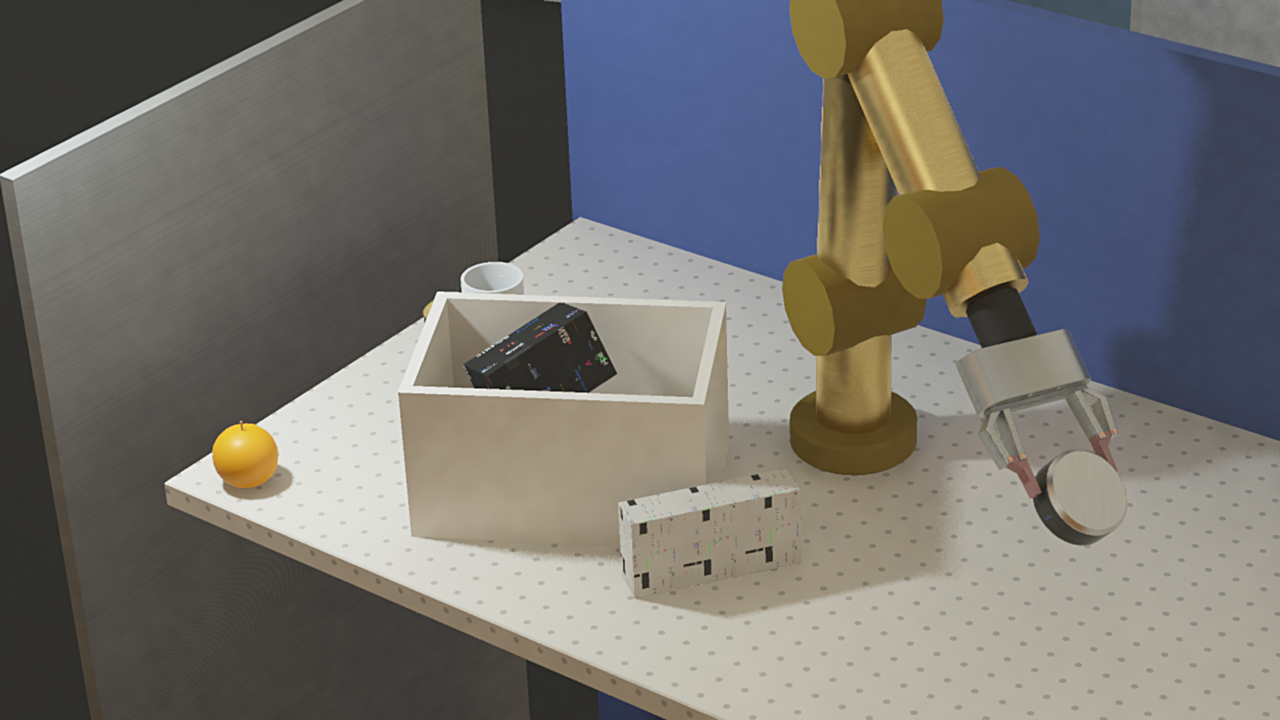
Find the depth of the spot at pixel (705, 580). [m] 2.74
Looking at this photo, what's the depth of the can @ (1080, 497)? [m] 2.56
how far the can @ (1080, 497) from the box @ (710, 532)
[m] 0.37
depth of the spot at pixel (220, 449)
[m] 2.89
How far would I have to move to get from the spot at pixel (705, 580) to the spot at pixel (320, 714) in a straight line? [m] 0.95
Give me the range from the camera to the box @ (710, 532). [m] 2.72
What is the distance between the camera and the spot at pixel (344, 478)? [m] 2.93
